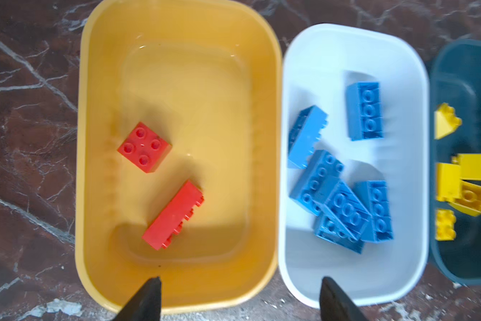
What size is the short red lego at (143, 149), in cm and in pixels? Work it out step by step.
Physical size ≈ 3.1 cm
Opposite edges: (133, 163), (156, 134)
Size in pixels = √((156 - 133)² + (163 - 134)²) = 37 px
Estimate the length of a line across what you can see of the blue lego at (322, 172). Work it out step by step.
Physical size ≈ 6.4 cm
Opposite edges: (302, 206), (333, 155)
Size in pixels = √((333 - 302)² + (206 - 155)²) = 60 px
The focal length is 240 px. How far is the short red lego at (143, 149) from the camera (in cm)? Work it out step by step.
Distance from the camera = focal length × physical size / size in pixels = 240 × 3.1 / 37 = 20.1 cm
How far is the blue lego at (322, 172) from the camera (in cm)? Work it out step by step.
Distance from the camera = focal length × physical size / size in pixels = 240 × 6.4 / 60 = 25.6 cm
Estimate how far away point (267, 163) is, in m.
0.236
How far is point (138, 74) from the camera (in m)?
0.249
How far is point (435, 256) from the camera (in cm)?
24.3
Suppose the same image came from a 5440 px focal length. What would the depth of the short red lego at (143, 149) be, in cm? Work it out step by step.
Distance from the camera = focal length × physical size / size in pixels = 5440 × 3.1 / 37 = 455.8 cm
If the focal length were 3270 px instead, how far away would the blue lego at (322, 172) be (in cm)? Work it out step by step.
Distance from the camera = focal length × physical size / size in pixels = 3270 × 6.4 / 60 = 348.8 cm
